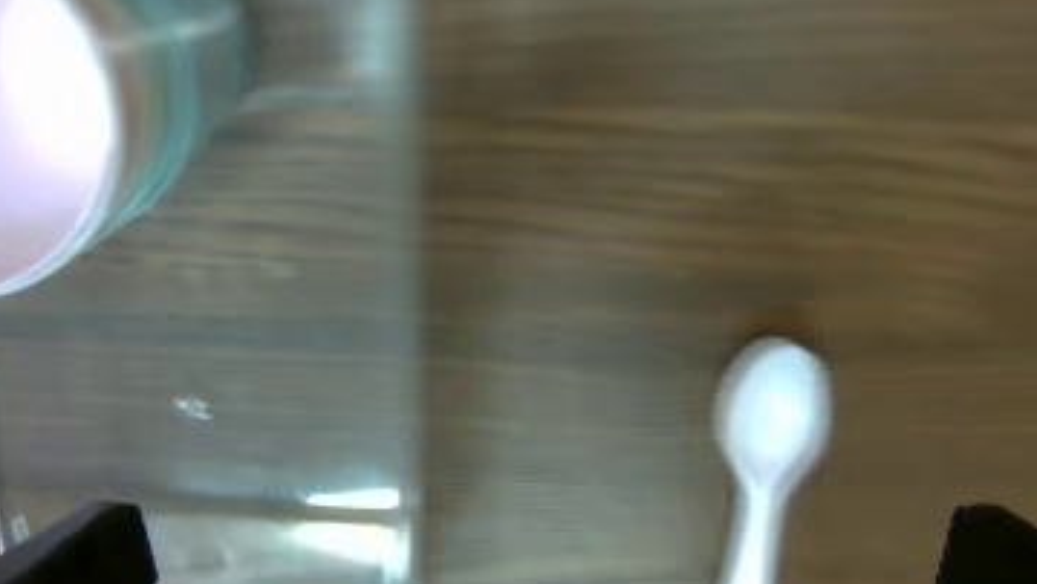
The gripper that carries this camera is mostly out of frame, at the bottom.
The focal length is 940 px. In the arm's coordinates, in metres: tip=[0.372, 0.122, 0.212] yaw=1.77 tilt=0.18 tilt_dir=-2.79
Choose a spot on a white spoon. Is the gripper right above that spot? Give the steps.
White spoon: at (772, 394)
Going straight down, the gripper lands at: (551, 161)
Gap right in the picture ≈ 0.074 m
Gap up in the picture ≈ -0.077 m
Picture right, in the arm's axes = (cos(yaw), sin(yaw)) = (cos(1.77), sin(1.77)) = (-0.198, 0.980)
Picture up, in the arm's axes = (-sin(yaw), cos(yaw)) = (-0.980, -0.198)
Move = gap right × picture right + gap up × picture up = 0.074 × (-0.198, 0.980) + (-0.077) × (-0.980, -0.198) = (0.061, 0.088) m
Goal = tip + move = (0.372, 0.122) + (0.061, 0.088) = (0.433, 0.210) m
Length of the move = √(0.061² + 0.088²) = 0.107 m
Lined up (within 0.02 m)? 0.107 ≥ 0.02, so no
